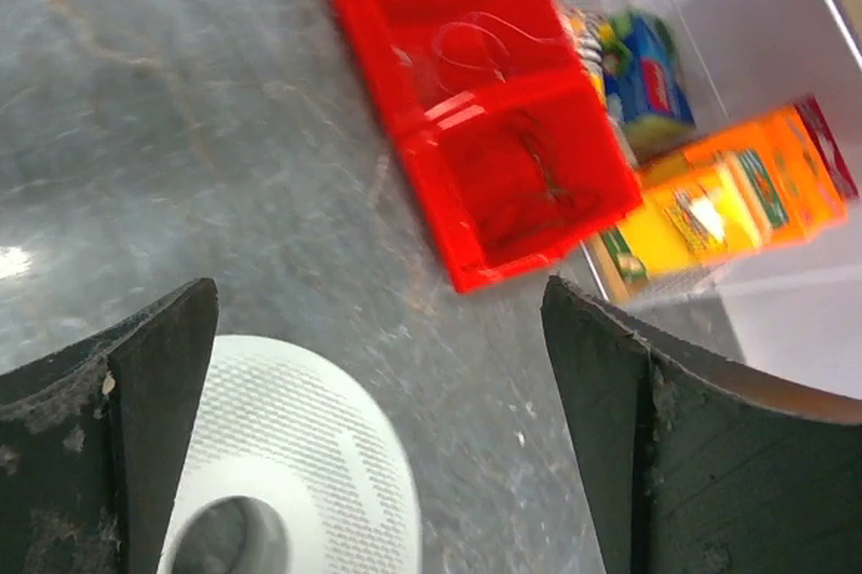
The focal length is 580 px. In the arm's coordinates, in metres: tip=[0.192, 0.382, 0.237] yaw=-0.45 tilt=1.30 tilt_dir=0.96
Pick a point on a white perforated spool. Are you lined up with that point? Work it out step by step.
White perforated spool: at (289, 435)
Where the gripper would land if it went straight down: (185, 378)
Error right in the picture ~ 0.038 m
Error up in the picture ~ -0.032 m
Picture right, in the arm's axes = (cos(yaw), sin(yaw)) = (cos(-0.45), sin(-0.45)) = (0.900, -0.435)
Picture up, in the arm's axes = (-sin(yaw), cos(yaw)) = (0.435, 0.900)
Move = error right * picture right + error up * picture up = 0.038 * (0.900, -0.435) + (-0.032) * (0.435, 0.900) = (0.020, -0.045) m
Goal = tip + move = (0.192, 0.382) + (0.020, -0.045) = (0.212, 0.337) m
Distance to move = sqrt(0.020**2 + (-0.045)**2) = 0.049 m
Lined up (within 0.02 m)? 0.049 >= 0.02, so no
